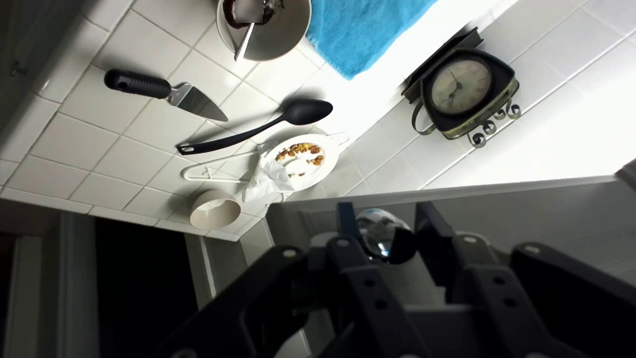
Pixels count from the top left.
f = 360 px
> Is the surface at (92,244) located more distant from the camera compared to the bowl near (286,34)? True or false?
true
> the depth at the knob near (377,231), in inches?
It's 6.8 in away.
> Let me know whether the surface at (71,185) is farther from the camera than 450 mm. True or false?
true
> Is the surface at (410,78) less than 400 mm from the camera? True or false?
false
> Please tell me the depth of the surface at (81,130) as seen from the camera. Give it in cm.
Somewhere near 64.0 cm.
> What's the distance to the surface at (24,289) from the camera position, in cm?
Depth: 194.4 cm.
